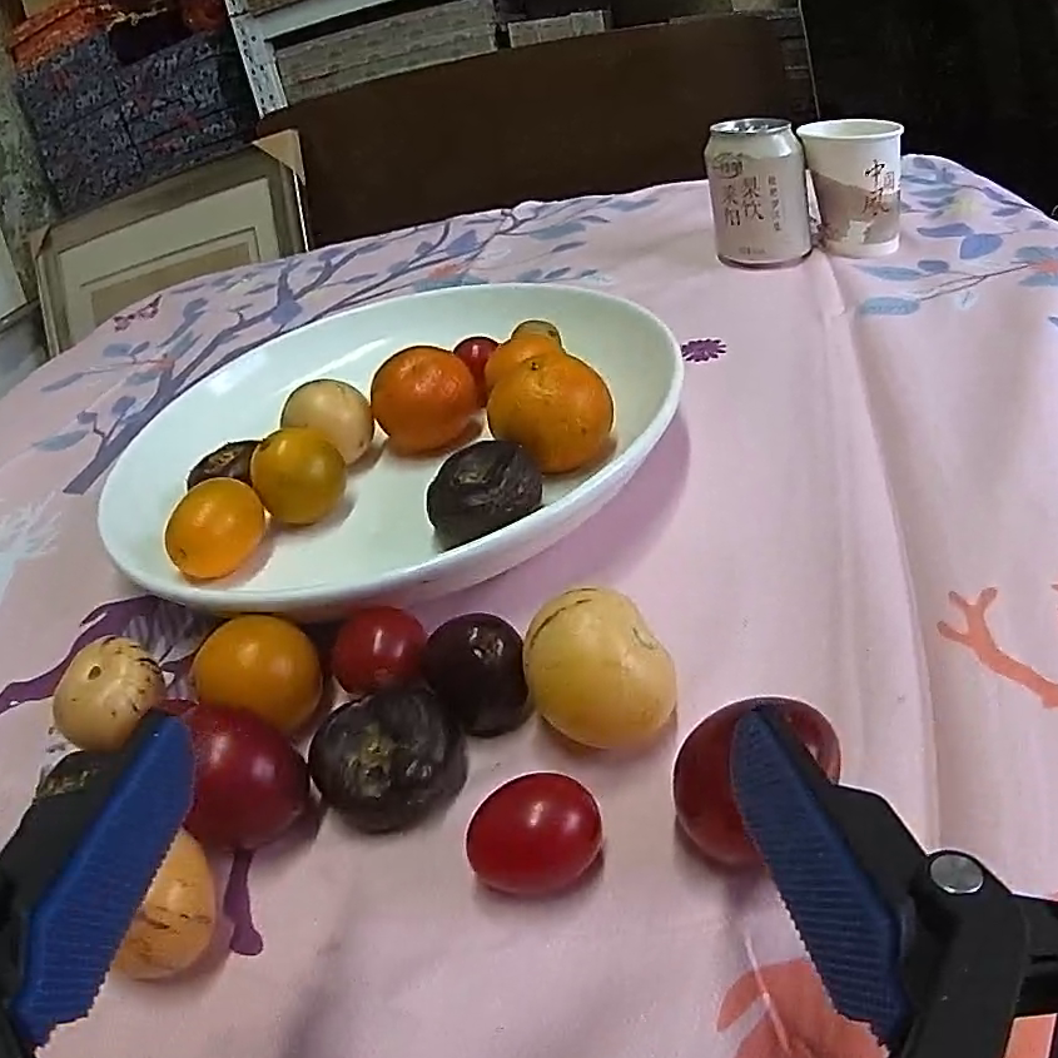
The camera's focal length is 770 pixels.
Does the drink can @ (759, 192) miss out on being the less distant of it and the small red tomato @ (535, 833) from the lens?
(a) no
(b) yes
(b) yes
For an observer opposite the camera and looking at it, does the tan fruit @ (599, 666) appear to the right of the paper cup @ (854, 188)?
(a) yes
(b) no
(a) yes
If the drink can @ (759, 192) were put where the tan fruit @ (599, 666) is and the tan fruit @ (599, 666) where the drink can @ (759, 192) is, would the tan fruit @ (599, 666) be moving toward the camera?
(a) no
(b) yes
(a) no
Suppose the picture is mirrored left-to-right. Is the small red tomato @ (535, 833) then to the right or left of the paper cup @ (854, 188)?
(a) left
(b) right
(b) right
Tap the drink can @ (759, 192) on its left side, camera view. Does the drink can @ (759, 192) end up closer or farther, relative to the small red tomato @ (535, 833)?
(a) farther
(b) closer
(a) farther
